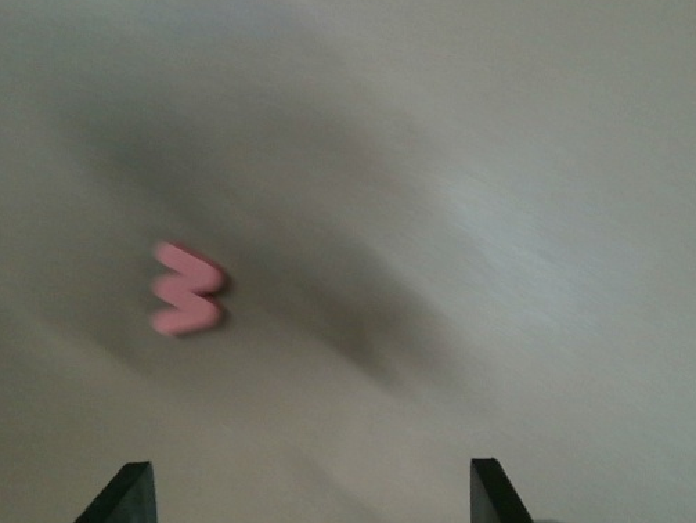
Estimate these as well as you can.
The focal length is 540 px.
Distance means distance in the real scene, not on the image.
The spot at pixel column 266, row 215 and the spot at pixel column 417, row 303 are 2.7 inches apart.
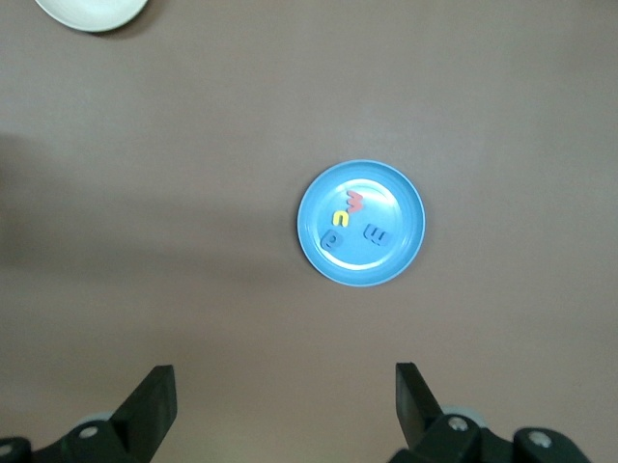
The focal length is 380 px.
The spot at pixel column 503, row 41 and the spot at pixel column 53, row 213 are 29.9 inches apart.
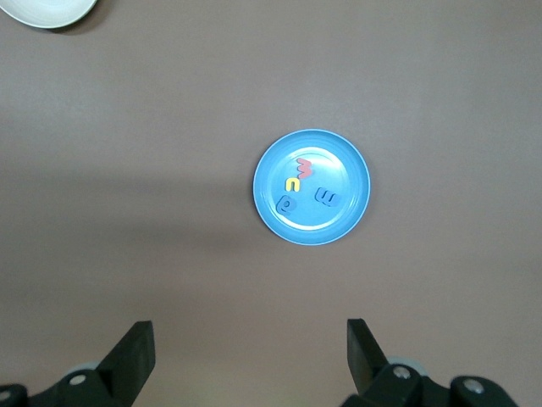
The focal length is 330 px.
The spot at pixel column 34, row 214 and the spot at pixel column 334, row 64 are 23.4 inches apart.
